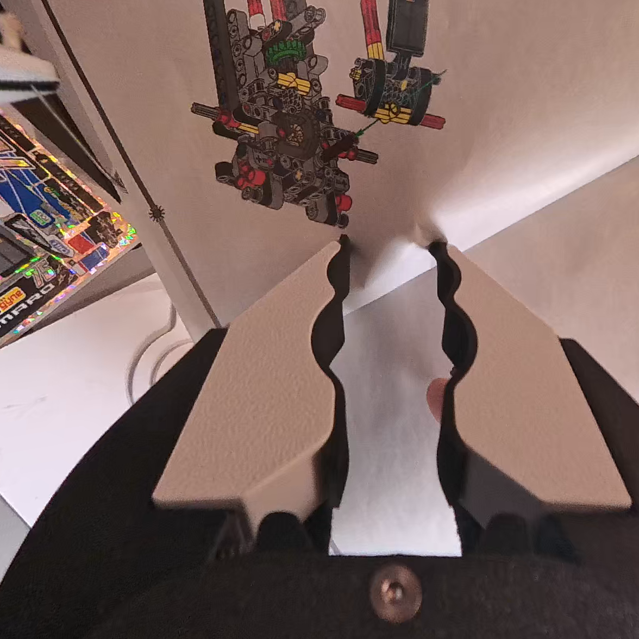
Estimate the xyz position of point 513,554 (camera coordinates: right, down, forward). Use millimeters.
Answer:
(25, 30, 55)

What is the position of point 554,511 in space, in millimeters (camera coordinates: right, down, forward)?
(34, 27, 59)

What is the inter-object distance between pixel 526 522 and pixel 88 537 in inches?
2.31

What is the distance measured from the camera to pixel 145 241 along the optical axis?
7.23 inches

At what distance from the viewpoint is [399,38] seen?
0.13 meters

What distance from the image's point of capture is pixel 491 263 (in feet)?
0.48

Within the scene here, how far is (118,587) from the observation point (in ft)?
0.20

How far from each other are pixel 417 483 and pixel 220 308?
4.02 inches

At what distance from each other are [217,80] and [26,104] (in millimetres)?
243

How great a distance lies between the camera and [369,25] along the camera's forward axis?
13.3cm

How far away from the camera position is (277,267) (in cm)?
16.2

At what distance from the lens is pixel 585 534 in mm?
56

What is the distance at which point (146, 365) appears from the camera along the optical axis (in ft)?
1.08

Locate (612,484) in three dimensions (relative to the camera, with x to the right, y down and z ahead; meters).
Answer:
(0.044, 0.024, 0.060)

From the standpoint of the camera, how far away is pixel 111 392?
31.7 cm
